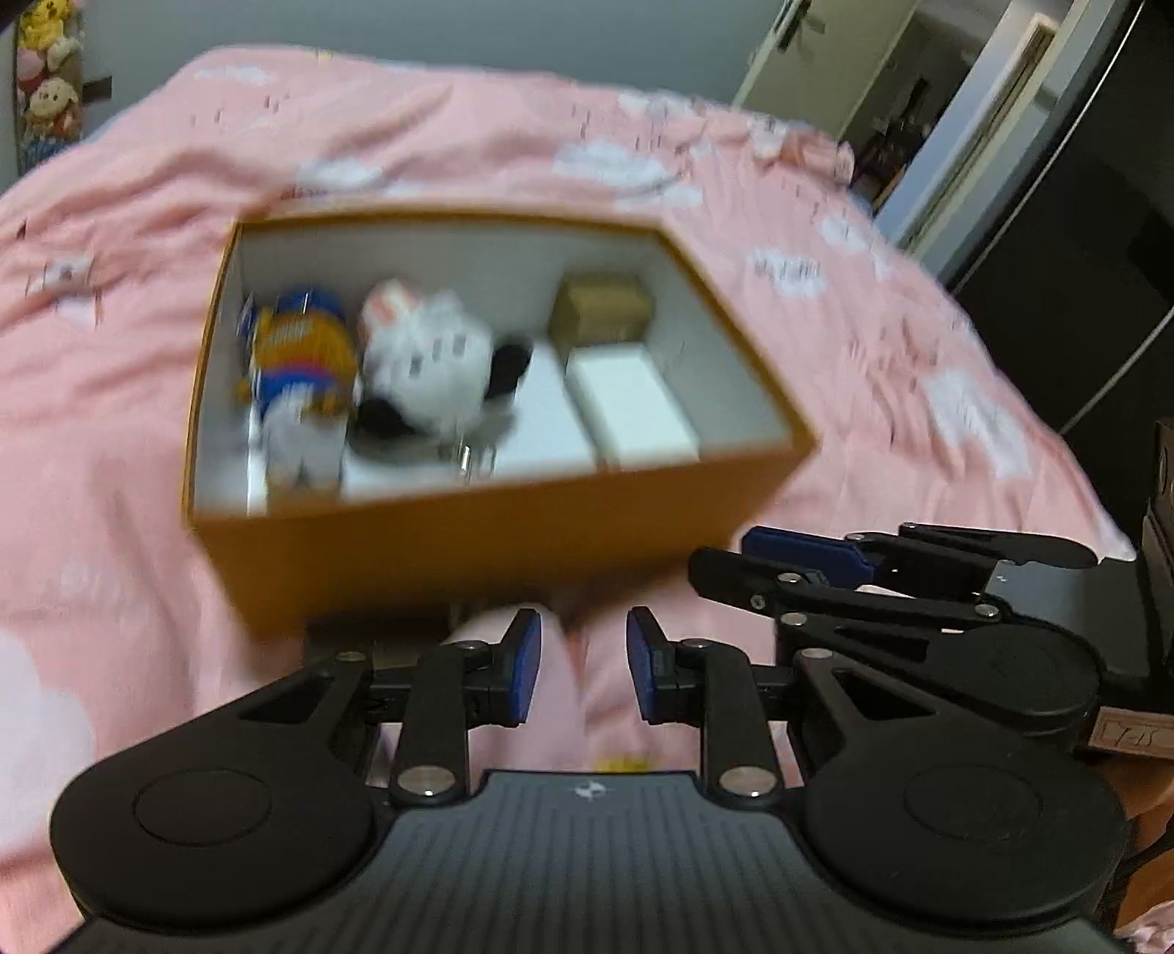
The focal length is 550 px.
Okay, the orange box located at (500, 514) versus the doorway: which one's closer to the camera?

Going with the orange box.

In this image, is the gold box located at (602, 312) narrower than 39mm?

No.

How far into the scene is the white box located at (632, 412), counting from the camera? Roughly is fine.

Estimated at 372mm.

